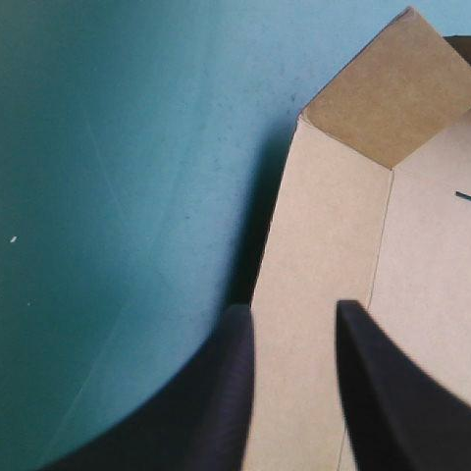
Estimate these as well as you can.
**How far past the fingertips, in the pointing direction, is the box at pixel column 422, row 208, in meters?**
0.197

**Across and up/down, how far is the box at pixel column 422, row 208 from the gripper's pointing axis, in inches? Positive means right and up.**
3.4, -1.5

